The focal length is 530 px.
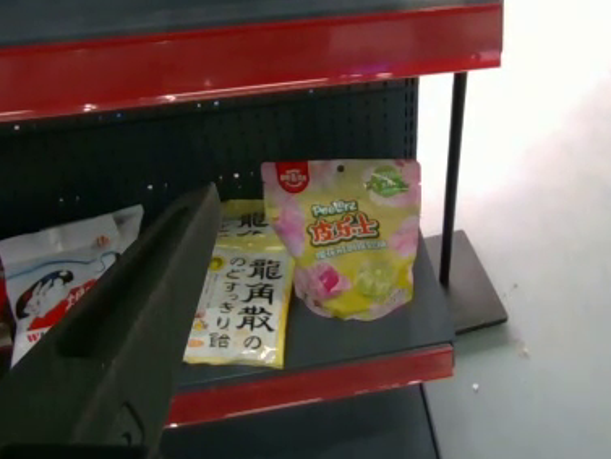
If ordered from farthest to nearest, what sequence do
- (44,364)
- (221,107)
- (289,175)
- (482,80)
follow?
1. (482,80)
2. (221,107)
3. (289,175)
4. (44,364)

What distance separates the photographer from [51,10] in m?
0.354

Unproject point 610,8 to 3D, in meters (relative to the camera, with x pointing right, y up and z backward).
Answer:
(1.366, 0.993, -2.205)

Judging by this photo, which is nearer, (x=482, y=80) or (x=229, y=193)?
(x=229, y=193)

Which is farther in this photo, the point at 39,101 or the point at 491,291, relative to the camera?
the point at 491,291

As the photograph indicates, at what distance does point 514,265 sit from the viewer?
1.338 metres

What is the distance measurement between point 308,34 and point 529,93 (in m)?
1.766

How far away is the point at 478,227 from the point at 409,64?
119.9cm

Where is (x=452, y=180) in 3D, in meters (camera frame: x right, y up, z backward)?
(0.299, 0.097, -1.044)

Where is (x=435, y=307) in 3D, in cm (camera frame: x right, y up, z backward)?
(16.7, -10.0, -66.4)

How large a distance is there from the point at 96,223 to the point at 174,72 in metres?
0.472

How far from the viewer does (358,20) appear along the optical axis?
316 mm

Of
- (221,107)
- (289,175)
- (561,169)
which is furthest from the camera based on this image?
(561,169)

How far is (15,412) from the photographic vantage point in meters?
0.074

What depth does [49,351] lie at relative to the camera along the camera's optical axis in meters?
0.084

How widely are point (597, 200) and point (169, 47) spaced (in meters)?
1.488

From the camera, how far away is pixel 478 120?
5.801 feet

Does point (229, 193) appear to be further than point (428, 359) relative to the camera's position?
Yes

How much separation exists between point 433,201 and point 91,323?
1.523 meters

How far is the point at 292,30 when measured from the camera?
0.318 meters

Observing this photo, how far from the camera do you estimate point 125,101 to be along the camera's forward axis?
330 millimetres

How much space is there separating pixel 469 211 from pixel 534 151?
1.197 feet

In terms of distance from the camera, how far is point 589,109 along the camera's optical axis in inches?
69.04
